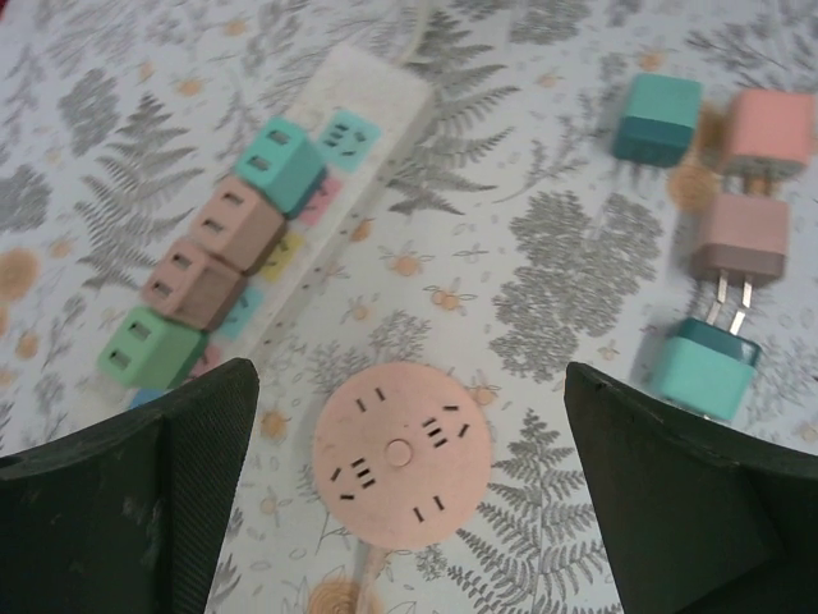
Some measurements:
How wide must the gripper open to fit around the teal cube plug at column 660, row 118? Answer in a sentence.
Answer: To grasp the teal cube plug at column 660, row 118, the gripper must open about 4.0 cm.
Say how far the teal cube plug at column 660, row 118 is from the power strip at column 353, row 82. Answer in a sentence.
Answer: Measured point to point, the teal cube plug at column 660, row 118 and the power strip at column 353, row 82 are 18.9 cm apart.
